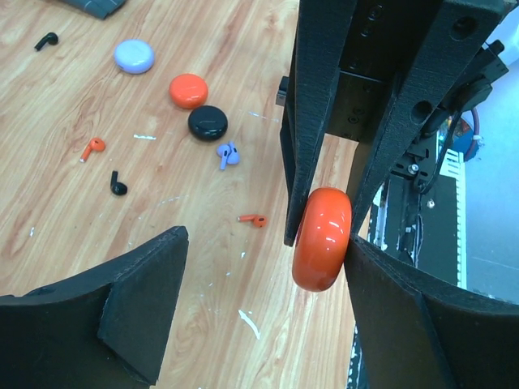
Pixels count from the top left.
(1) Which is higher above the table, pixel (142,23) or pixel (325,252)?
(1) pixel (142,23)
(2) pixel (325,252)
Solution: 2
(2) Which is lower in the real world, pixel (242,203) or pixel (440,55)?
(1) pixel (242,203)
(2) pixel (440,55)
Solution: 1
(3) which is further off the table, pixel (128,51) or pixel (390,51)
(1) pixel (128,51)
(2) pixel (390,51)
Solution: 2
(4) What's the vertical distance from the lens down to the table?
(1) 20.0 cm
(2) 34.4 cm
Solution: 2
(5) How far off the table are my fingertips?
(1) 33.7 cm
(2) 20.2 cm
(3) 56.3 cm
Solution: 2
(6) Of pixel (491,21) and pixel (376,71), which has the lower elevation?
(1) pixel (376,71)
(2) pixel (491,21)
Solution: 1
